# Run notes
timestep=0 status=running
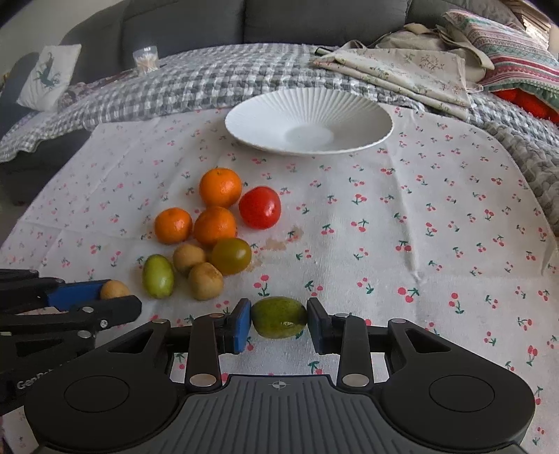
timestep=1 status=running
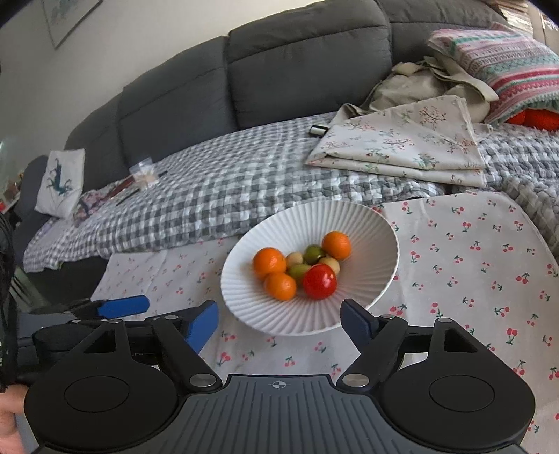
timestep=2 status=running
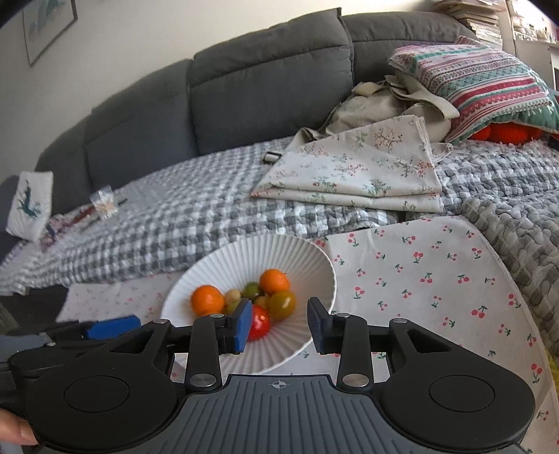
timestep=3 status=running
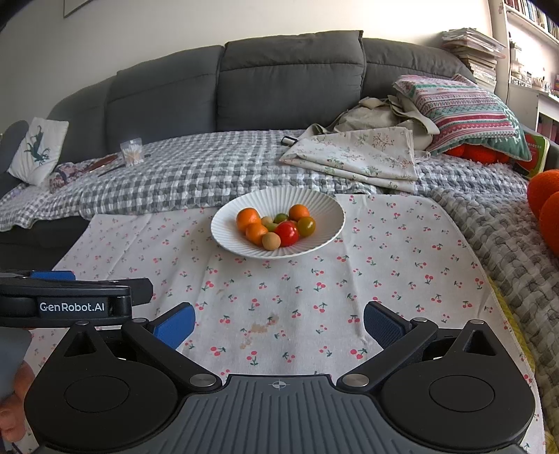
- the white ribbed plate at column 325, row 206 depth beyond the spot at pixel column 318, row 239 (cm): 6.7
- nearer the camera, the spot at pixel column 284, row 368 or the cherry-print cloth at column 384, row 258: spot at pixel column 284, row 368
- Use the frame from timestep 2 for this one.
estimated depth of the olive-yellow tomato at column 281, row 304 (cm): 27.4
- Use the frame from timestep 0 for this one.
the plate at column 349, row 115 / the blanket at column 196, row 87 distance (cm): 29.9
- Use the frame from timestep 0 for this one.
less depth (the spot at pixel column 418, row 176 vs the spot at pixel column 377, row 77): spot at pixel column 418, row 176
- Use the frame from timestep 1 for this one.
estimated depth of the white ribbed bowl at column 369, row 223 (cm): 31.8
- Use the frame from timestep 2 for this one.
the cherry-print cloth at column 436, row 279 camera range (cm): 25.7
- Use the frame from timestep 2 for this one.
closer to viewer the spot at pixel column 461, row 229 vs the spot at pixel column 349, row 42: spot at pixel column 461, row 229
